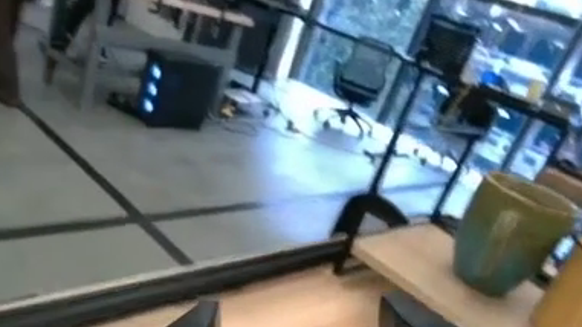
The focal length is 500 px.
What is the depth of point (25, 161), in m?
2.347
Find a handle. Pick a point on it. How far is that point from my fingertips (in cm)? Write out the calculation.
Where the fingertips would meet: at (298, 321), depth ~ 11.0 cm
Handle: at (500, 236), depth ~ 47.2 cm
Ahead = object depth - fingertip depth = 47.2 - 11.0 = 36.2 cm
Right of the fingertips ~ 22.7 cm
Down from the fingertips ~ -1.8 cm
Distance = sqrt(ahead**2 + right**2 + down**2) = sqrt(36.2**2 + 22.7**2 + (-1.8)**2) = 42.8 cm
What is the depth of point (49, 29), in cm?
335.7
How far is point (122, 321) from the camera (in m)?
0.375
